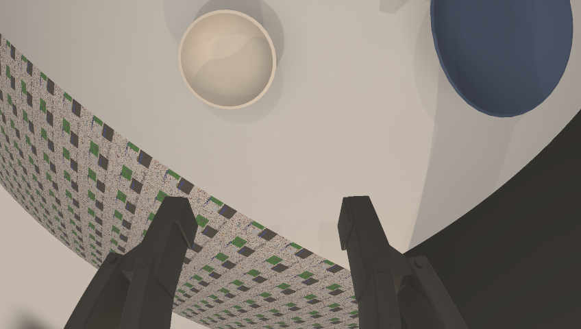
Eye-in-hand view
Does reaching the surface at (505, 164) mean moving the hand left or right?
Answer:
Right
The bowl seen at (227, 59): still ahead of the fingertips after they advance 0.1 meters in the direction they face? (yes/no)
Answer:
Yes
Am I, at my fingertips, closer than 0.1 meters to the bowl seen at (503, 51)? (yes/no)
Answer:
No
